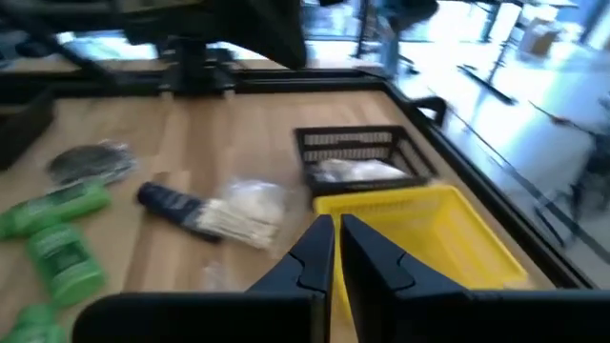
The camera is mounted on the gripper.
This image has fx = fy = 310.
measured depth of pixel (240, 282) (millimeters) = 280
camera-to-pixel (443, 79) distance (millimeters) = 3017
pixel (198, 263) range from camera (millimeters) = 292
pixel (593, 72) / pixel (321, 212) distance (millimeters) = 4583
